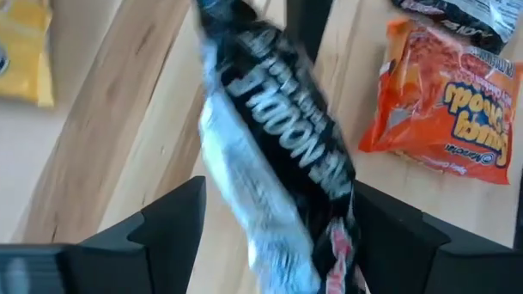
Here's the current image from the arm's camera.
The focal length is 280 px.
**Question:** If the dark packet at (279, 164) were moved halfway toward the yellow packet at (12, 15), would it then be left of the yellow packet at (12, 15) in the camera's view? Answer in JSON.
**Answer:** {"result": "no"}

**Question:** Considering only the yellow packet at (12, 15) and the dark packet at (279, 164), is the yellow packet at (12, 15) in the foreground or the background? Answer in JSON.
**Answer:** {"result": "the background"}

**Question:** Measuring each object's horizontal distance from the right edge of the image, which is closer, the red-orange packet at (449, 88) or the black packet at (281, 119)? Answer in JSON.
**Answer:** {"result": "the red-orange packet"}

**Question:** With a horizontal ruler's zero at the left edge of the photo, which has the smaller reading, the red-orange packet at (449, 88) or the black packet at (281, 119)? Answer in JSON.
**Answer:** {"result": "the black packet"}

**Question:** If the photo were a map with north at the top, would the yellow packet at (12, 15) be north of the black packet at (281, 119)? Answer in JSON.
**Answer:** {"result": "yes"}

**Question:** Scanning the image right to left, which of the yellow packet at (12, 15) or the dark packet at (279, 164) would the arm reach last? Answer in JSON.
**Answer:** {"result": "the yellow packet"}

